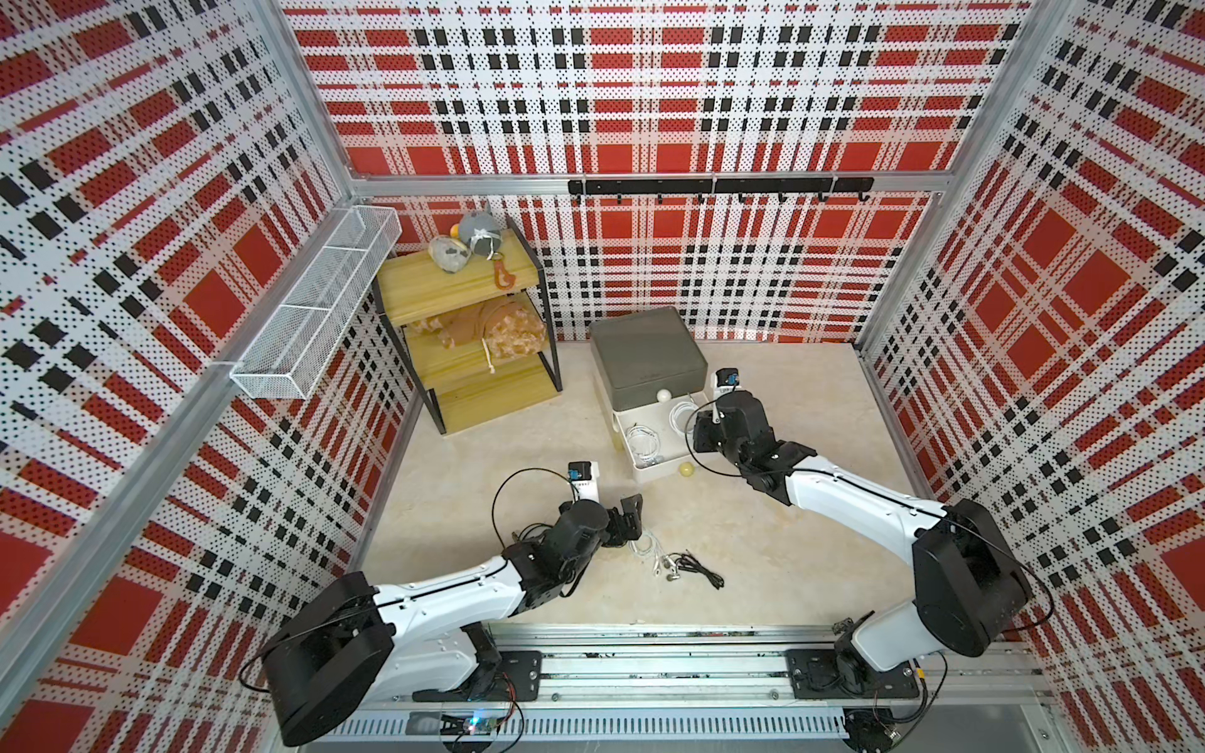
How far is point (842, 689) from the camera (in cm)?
72.7
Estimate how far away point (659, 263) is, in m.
1.11
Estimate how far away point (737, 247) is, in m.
1.07
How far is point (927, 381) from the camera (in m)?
1.03
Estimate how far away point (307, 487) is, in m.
0.81
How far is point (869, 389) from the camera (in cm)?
114.7
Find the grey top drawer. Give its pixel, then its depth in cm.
(644, 356), 92.3 cm
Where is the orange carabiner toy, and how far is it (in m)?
(504, 280), 0.871 m
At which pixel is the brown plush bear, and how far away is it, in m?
(510, 327), 0.901 m
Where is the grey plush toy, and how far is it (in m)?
(481, 230), 0.876 m
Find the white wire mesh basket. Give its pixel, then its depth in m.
(287, 361), 0.695 m
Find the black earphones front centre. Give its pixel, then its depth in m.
(685, 562), 0.868 m
